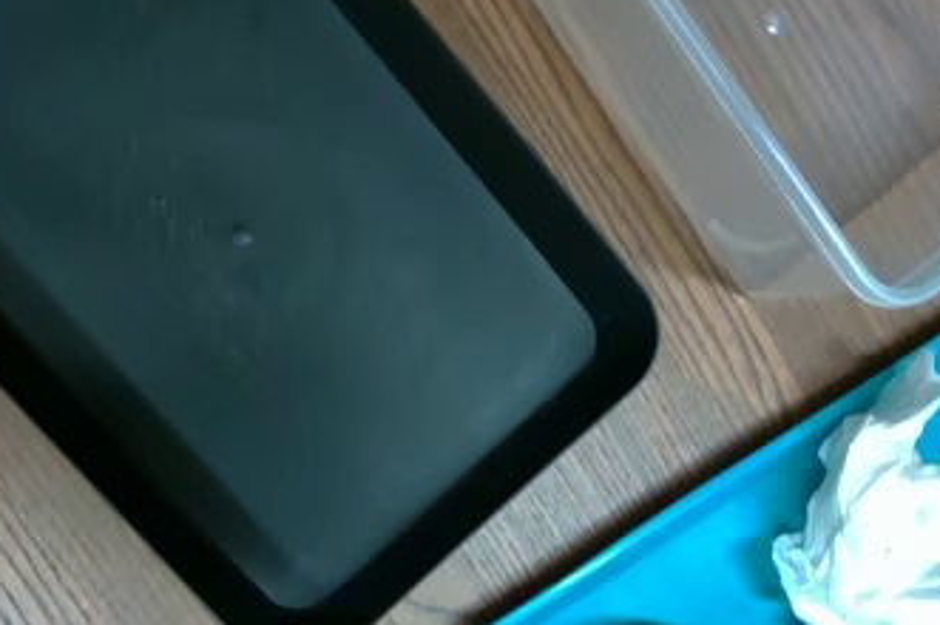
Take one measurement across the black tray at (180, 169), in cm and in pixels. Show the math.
Real size ≈ 20.4 cm
Opposite edges: (3, 382), (409, 10)
Size in the image = √((409 − 3)² + (382 − 10)²) = 551 px
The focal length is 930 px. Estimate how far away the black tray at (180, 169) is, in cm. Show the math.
Depth = focal length × real size ÷ size in the image = 930 × 20.4 ÷ 551 = 34.4 cm
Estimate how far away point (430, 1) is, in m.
0.354
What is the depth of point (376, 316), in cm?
35.3
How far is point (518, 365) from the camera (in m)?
0.363
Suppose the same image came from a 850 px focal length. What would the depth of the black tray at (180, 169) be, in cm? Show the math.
Depth = focal length × real size ÷ size in the image = 850 × 20.4 ÷ 551 = 31.5 cm
